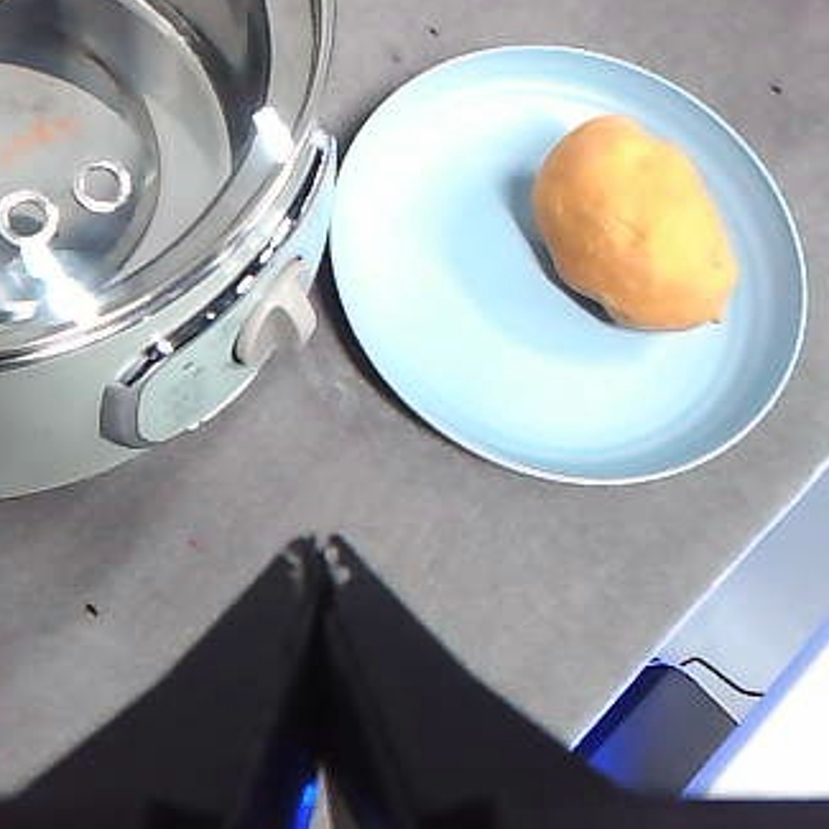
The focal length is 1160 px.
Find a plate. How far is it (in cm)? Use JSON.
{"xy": [544, 388], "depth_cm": 46.5}
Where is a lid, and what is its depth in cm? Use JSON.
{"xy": [11, 65], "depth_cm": 45.0}
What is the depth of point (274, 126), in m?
0.357
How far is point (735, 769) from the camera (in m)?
0.500
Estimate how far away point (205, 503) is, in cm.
44.0
